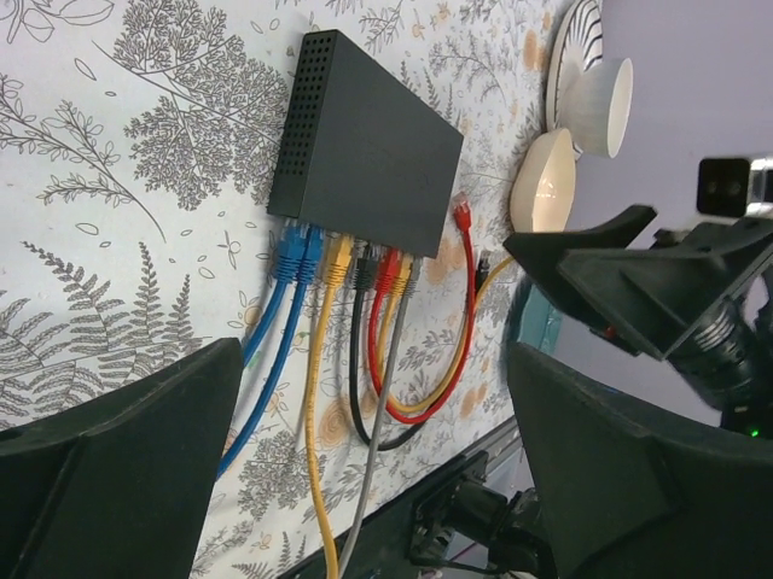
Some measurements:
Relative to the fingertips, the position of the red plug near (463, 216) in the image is higher.
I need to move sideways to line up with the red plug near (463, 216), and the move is 7.9 centimetres to the right.
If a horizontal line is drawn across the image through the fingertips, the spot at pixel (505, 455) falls below it.
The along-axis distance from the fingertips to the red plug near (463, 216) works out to 25.0 centimetres.
